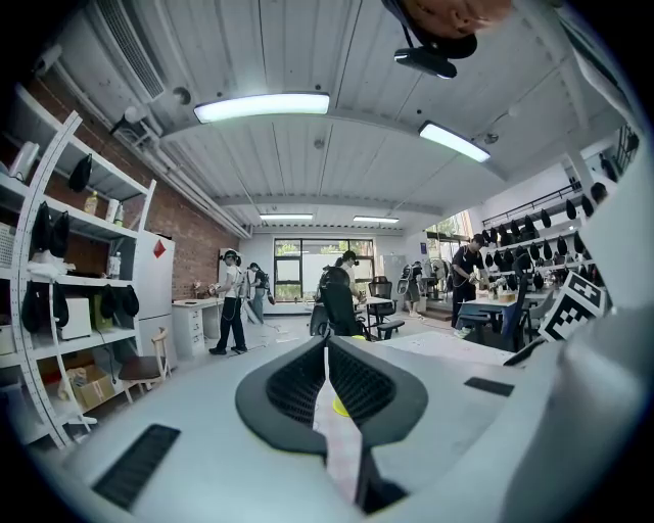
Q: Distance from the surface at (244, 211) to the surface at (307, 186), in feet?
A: 6.3 feet
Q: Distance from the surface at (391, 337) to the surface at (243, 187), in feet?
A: 12.5 feet
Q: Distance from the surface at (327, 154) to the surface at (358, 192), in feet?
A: 4.1 feet
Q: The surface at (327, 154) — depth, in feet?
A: 6.7 feet
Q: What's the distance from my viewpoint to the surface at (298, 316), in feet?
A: 14.7 feet
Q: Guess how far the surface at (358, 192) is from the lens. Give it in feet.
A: 10.2 feet
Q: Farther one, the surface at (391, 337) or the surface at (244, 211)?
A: The surface at (244, 211)
